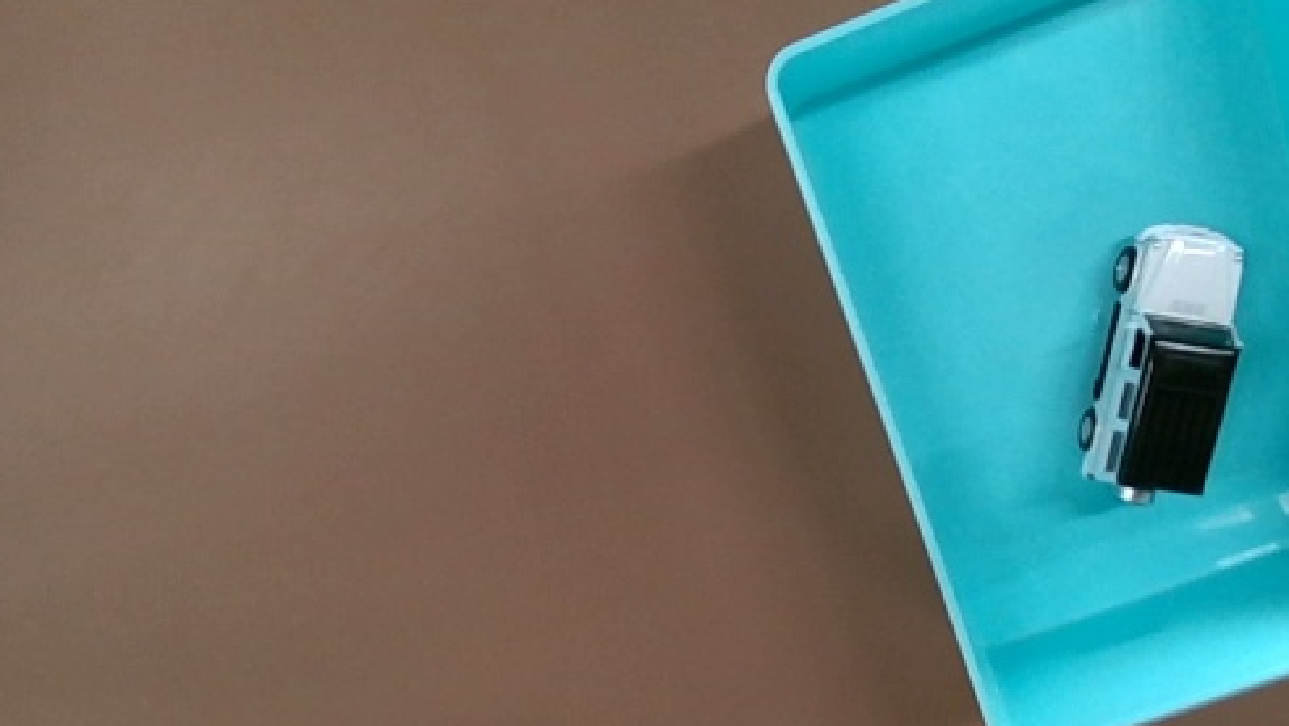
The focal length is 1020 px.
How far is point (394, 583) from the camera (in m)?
0.54
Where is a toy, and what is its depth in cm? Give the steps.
Location: (1148, 425)
Edge pixels: (1103, 352), (1231, 379)
Span in pixels = sqrt((1231 - 1103)**2 + (379 - 352)**2) = 131 px
Physical span ~ 5.9 cm
Distance = focal length * physical span / span in pixels = 1020 * 5.9 / 131 = 45.9 cm
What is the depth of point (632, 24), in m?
0.48
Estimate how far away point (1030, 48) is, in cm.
47.5
